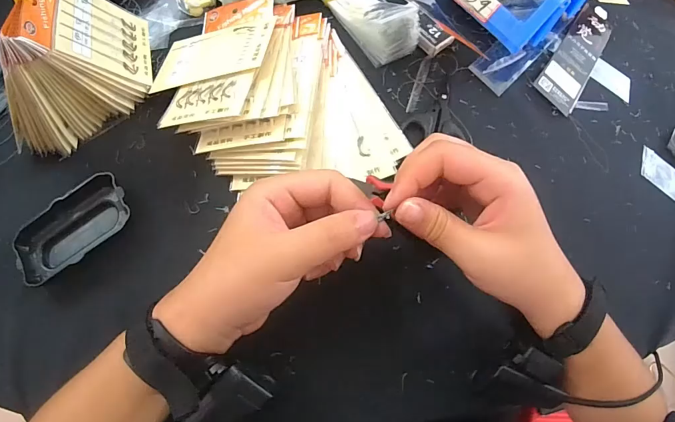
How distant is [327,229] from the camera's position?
0.686 feet

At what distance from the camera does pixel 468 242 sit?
22.1cm

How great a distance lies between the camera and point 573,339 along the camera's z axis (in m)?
0.219

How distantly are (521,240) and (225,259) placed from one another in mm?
164

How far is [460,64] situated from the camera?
358 millimetres

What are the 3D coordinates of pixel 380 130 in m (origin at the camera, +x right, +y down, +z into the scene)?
(0.035, -0.064, 0.320)

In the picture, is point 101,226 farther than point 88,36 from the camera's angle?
Yes

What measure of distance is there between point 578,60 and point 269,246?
1.270 feet

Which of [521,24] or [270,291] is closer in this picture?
[270,291]

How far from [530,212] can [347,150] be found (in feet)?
0.473

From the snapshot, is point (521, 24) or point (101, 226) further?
point (521, 24)

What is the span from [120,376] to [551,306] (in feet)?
0.846

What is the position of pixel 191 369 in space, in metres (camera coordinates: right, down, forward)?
(-0.082, 0.093, 0.213)

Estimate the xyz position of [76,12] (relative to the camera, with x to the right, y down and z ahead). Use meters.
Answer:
(-0.193, -0.144, 0.232)

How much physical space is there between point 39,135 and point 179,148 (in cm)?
12.5

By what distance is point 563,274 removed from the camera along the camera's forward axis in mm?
217

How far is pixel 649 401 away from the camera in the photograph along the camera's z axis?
23.0cm

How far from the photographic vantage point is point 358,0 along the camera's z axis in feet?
1.158

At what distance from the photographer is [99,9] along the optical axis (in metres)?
0.258

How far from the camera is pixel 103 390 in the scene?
0.197 metres

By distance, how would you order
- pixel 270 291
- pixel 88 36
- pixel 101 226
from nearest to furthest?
pixel 270 291, pixel 88 36, pixel 101 226

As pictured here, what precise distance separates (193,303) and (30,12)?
217 millimetres

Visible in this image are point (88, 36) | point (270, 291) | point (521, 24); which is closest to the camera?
point (270, 291)
